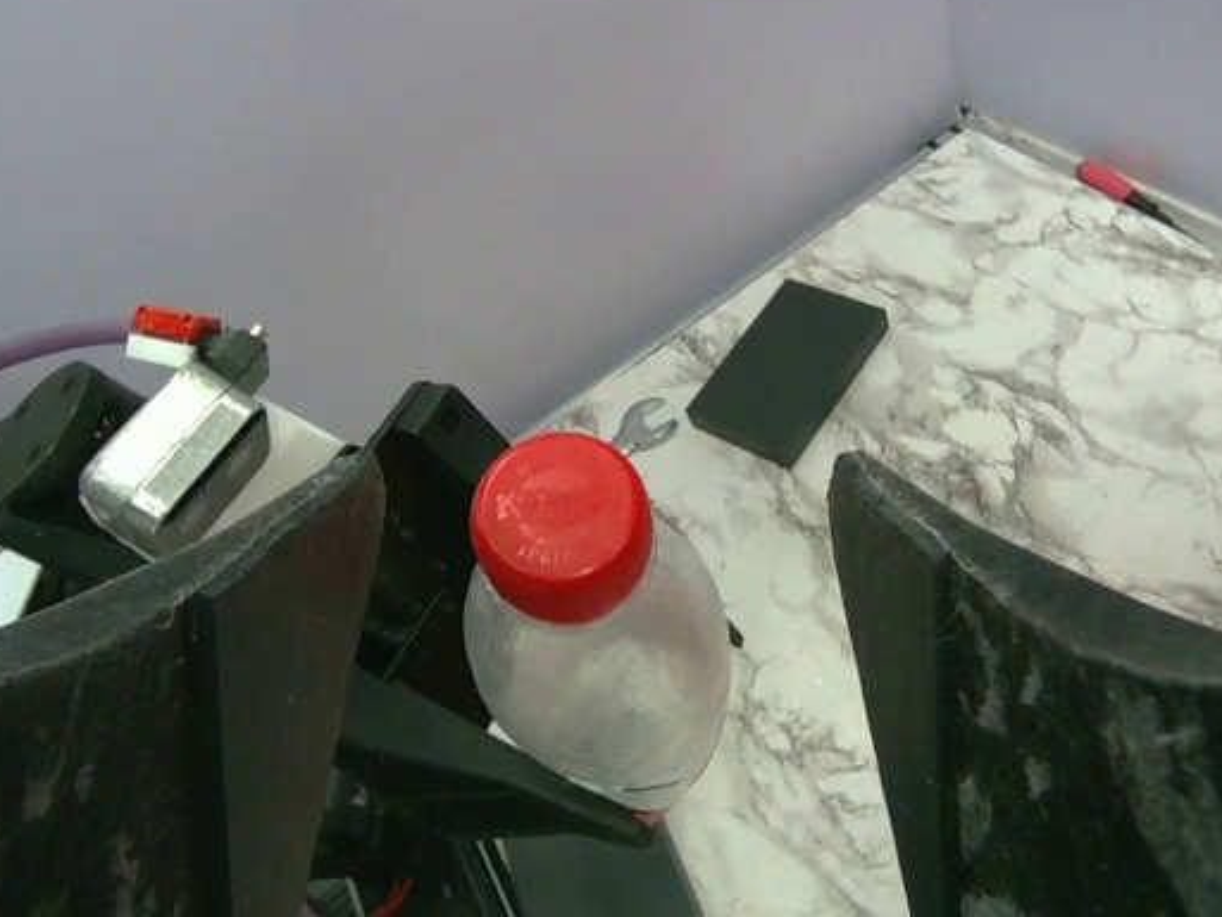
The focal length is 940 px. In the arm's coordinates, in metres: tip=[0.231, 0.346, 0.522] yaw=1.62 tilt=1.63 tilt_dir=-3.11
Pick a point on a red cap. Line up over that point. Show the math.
Red cap: at (560, 506)
Where the gripper would land: (648, 555)
Error right in the picture ~ -0.015 m
Error up in the picture ~ 0.009 m
Picture right, in the arm's axes = (cos(yaw), sin(yaw)) = (cos(1.62), sin(1.62)) = (-0.049, 0.999)
Picture up, in the arm's axes = (-sin(yaw), cos(yaw)) = (-0.999, -0.049)
Move = error right * picture right + error up * picture up = -0.015 * (-0.049, 0.999) + 0.009 * (-0.999, -0.049) = (-0.008, -0.015) m
Target = tip + move = (0.231, 0.346) + (-0.008, -0.015) = (0.223, 0.331) m
Length of the move = sqrt((-0.008)**2 + (-0.015)**2) = 0.017 m
Lined up before moving (within 0.02 m)? 0.017 < 0.02, so yes
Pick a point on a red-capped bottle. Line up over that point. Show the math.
Red-capped bottle: at (596, 618)
Where the gripper would land: (648, 555)
Error right in the picture ~ -0.013 m
Error up in the picture ~ -0.004 m
Picture right, in the arm's axes = (cos(yaw), sin(yaw)) = (cos(1.62), sin(1.62)) = (-0.049, 0.999)
Picture up, in the arm's axes = (-sin(yaw), cos(yaw)) = (-0.999, -0.049)
Move = error right * picture right + error up * picture up = -0.013 * (-0.049, 0.999) + (-0.004) * (-0.999, -0.049) = (0.005, -0.013) m
Target = tip + move = (0.231, 0.346) + (0.005, -0.013) = (0.236, 0.333) m
Length of the move = sqrt(0.005**2 + (-0.013)**2) = 0.014 m
Lined up before moving (within 0.02 m)? 0.014 < 0.02, so yes
